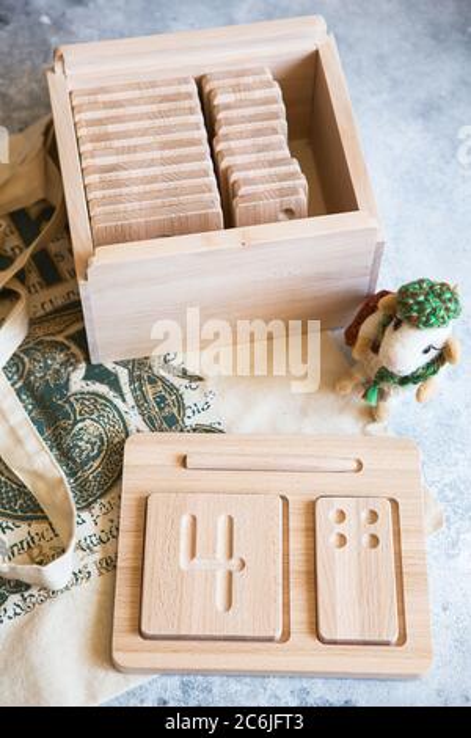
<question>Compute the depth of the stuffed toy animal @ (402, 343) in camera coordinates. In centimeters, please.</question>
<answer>123.8</answer>
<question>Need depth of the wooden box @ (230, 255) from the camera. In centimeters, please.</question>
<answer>125.5</answer>
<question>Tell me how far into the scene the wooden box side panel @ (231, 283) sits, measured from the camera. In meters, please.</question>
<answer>1.290</answer>
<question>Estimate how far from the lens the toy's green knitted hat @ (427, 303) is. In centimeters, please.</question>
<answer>120.9</answer>
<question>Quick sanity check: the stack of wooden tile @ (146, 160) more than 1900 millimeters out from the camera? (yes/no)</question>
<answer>No</answer>
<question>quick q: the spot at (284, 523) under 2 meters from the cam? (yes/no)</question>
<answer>Yes</answer>
